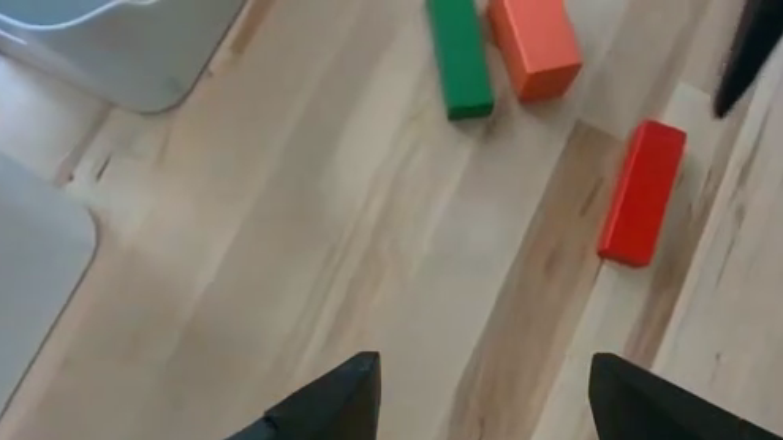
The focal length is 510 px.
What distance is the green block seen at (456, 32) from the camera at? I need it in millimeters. 268
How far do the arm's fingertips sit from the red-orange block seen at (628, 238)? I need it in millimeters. 172
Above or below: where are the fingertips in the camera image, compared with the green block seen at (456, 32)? below
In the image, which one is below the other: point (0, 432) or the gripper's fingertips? point (0, 432)
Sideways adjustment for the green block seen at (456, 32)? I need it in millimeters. left: 6
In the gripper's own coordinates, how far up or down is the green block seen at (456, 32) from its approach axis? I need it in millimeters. up: 91
